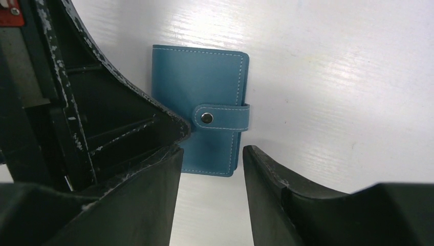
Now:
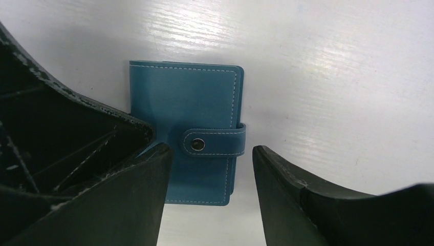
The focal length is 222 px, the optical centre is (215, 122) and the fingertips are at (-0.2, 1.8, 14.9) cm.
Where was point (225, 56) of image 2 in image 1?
[233, 44]
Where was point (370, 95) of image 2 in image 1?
[364, 83]
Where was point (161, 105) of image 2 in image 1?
[177, 83]
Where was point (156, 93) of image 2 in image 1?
[173, 72]
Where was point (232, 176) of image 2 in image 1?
[236, 149]
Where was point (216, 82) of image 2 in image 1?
[224, 64]
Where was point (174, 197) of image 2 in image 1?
[185, 167]
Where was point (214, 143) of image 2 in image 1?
[221, 118]
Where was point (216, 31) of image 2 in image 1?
[226, 22]
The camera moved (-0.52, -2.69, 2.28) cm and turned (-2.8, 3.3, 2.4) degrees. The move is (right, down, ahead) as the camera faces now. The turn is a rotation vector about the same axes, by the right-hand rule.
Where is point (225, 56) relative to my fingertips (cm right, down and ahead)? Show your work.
Same point in image 1: (233, 44)
Lens distortion: small
Corrected for the turn = (233, 44) rotated by (2.8, -3.3, -2.4) degrees = (217, 31)
Parallax in y = 31 − 56 = -25 px
Pixels from centre = 31 − 122 = -91 px
Depth = (focal length × move down − pixels from centre × move ahead) ÷ parallax = (222 × (-2.69) − (-91) × 2.28) ÷ (-25) = (-597.18 − (-207.48)) ÷ (-25) = -389.7 ÷ (-25) = 15.6 cm
Right of the camera = (x − centre x) × depth ÷ focal length = (225 − 215) × 15.6 ÷ 222 = 0.7 cm
Down from the camera = (y − centre y) × depth ÷ focal length = (56 − 122) × 15.6 ÷ 222 = -4.6 cm
From the fingertips = (right, down, depth) − fingertips = (0.7, -4.6, 15.6) − (-0.2, 1.8, 14.9) = (0.9, -6.4, 0.7) cm
Between the fingers? no
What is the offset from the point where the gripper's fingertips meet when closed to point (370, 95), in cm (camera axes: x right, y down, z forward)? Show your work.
Same point in image 1: (364, 83)
Lens distortion: small
Corrected for the turn = (364, 83) rotated by (2.8, -3.3, -2.4) degrees = (346, 68)
Parallax in y = 68 − 95 = -27 px
Pixels from centre = 68 − 122 = -54 px
Depth = (focal length × move down − pixels from centre × move ahead) ÷ parallax = (222 × (-2.69) − (-54) × 2.28) ÷ (-27) = (-597.18 − (-123.12)) ÷ (-27) = -474.06 ÷ (-27) = 17.6 cm
Right of the camera ≈ 12.5 cm
Down from the camera ≈ -2.2 cm
From the fingertips = (right, down, depth) − fingertips = (12.5, -2.2, 17.6) − (-0.2, 1.8, 14.9) = (12.7, -4.0, 2.7) cm
Between the fingers? no
